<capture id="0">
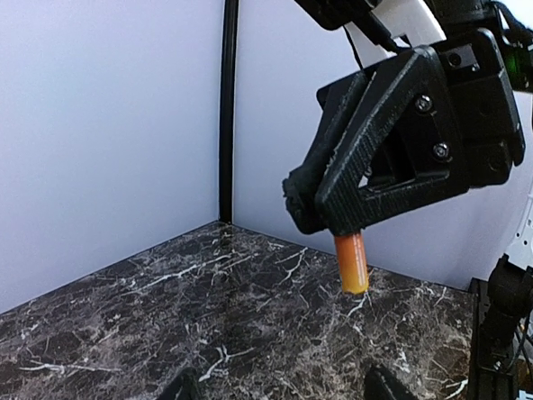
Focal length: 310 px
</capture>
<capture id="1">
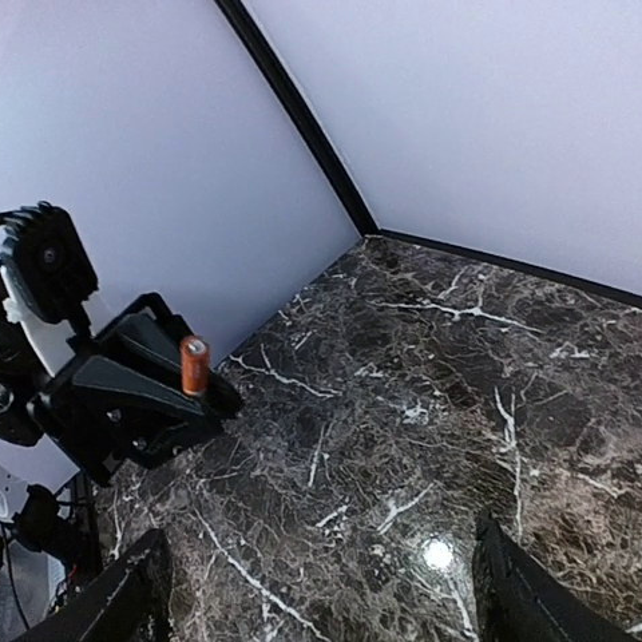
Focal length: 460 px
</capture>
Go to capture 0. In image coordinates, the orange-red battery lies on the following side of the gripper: right.
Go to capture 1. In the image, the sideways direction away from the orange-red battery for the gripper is right.
